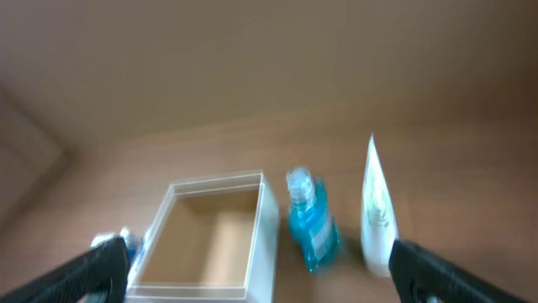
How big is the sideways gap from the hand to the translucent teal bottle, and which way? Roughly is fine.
Right by 6 centimetres
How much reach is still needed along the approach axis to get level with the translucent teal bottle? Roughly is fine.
About 21 centimetres
